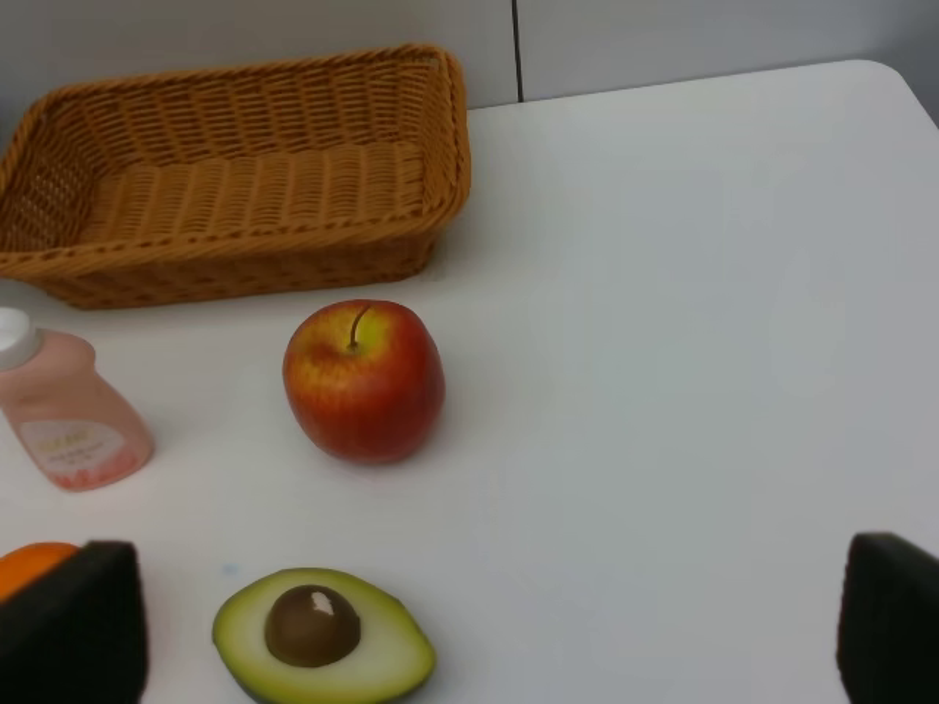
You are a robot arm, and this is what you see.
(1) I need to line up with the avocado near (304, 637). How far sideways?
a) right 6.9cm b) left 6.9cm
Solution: b)
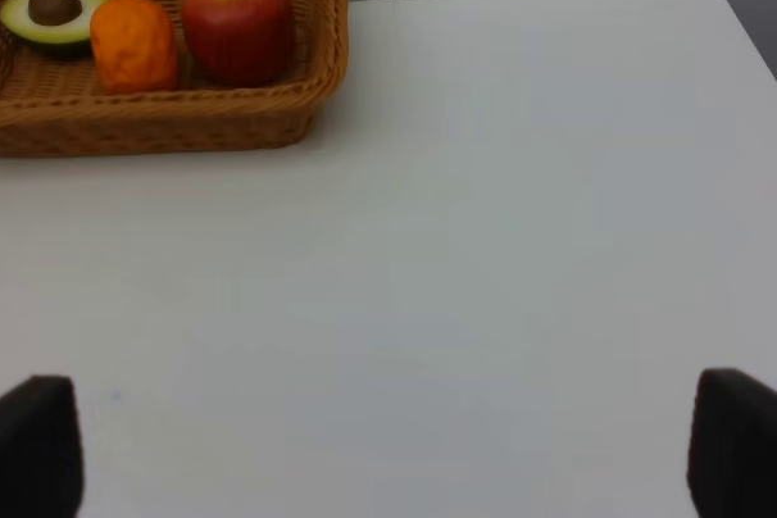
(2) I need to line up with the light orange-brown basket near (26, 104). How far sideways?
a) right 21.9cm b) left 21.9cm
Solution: b)
